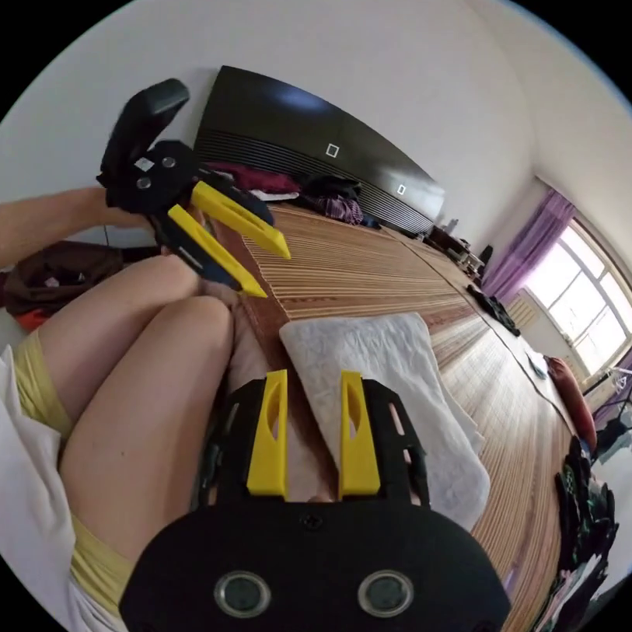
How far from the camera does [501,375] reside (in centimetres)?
81.7

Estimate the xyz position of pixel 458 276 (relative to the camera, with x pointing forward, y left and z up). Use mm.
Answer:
(2024, -1480, 454)

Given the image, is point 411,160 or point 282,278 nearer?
point 282,278

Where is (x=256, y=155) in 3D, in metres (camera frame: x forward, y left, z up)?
(1.387, 0.425, 1.211)

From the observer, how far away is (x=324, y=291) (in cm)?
66.1

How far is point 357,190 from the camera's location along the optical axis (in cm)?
167.3

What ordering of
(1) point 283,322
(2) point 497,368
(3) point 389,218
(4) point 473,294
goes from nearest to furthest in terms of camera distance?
(1) point 283,322
(2) point 497,368
(4) point 473,294
(3) point 389,218

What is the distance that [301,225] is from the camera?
1.039m

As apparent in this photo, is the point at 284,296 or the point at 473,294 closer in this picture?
the point at 284,296

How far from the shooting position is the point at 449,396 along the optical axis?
483 mm

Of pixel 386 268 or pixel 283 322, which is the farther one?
pixel 386 268

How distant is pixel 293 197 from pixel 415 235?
2439mm

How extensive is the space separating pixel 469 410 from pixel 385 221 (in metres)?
2.489

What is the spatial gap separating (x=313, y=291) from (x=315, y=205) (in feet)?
3.400

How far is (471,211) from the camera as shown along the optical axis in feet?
11.378

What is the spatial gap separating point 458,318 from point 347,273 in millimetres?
706

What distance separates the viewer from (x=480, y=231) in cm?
416.2

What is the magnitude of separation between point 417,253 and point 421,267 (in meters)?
0.402

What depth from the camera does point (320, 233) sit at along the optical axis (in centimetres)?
105.3

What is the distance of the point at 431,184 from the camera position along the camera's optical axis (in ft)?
8.155

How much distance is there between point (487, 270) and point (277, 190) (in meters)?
6.092

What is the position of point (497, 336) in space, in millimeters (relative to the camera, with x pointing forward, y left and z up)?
(1203, -1240, -99)

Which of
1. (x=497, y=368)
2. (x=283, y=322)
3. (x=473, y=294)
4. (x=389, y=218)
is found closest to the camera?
(x=283, y=322)
